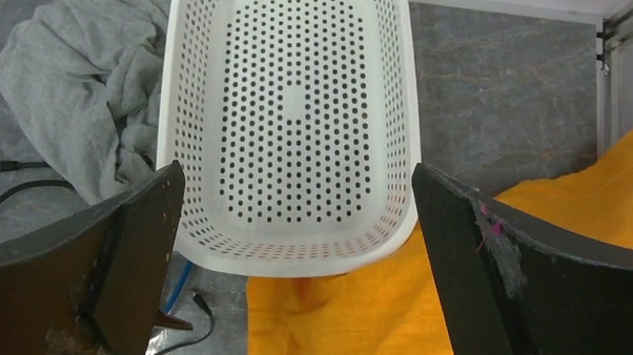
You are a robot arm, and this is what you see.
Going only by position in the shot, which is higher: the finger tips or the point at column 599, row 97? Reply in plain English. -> In the shot, the point at column 599, row 97 appears higher than the finger tips.
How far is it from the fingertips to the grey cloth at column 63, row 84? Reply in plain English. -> The straight-line distance between the gripper tips and the grey cloth is 0.44 m.
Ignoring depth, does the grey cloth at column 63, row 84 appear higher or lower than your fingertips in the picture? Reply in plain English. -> In the picture, the grey cloth at column 63, row 84 appears higher than the fingertips.
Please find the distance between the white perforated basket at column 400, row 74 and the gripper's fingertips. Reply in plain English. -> Distance from the fingertips to the white perforated basket: 0.29 m.
